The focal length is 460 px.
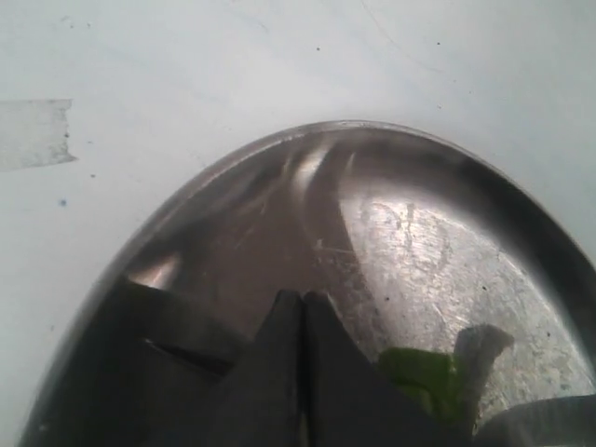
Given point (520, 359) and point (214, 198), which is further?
point (520, 359)

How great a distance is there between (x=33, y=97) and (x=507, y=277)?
0.572 ft

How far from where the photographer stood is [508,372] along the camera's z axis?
166 mm

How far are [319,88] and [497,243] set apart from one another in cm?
9.6

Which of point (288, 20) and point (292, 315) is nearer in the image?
point (292, 315)

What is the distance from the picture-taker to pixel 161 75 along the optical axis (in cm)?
14.3

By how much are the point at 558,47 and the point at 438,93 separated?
15.8 centimetres

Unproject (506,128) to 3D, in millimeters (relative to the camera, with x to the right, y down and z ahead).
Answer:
(107, -38, 238)

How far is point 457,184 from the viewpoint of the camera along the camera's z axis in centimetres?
18.8

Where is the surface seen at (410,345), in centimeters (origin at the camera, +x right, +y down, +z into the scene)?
(3.7, 4.6, 15.0)

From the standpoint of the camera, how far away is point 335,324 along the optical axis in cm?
9.7

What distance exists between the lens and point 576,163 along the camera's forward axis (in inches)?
10.31

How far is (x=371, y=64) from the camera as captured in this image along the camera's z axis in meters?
0.201

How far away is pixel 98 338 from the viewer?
0.354 ft

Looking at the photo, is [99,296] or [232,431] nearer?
[232,431]

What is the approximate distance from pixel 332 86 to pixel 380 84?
0.090ft

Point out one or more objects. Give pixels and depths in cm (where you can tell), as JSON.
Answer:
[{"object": "vegetable", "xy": [421, 373]}, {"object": "plate", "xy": [419, 233], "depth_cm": 17.1}]

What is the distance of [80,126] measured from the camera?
12.4cm
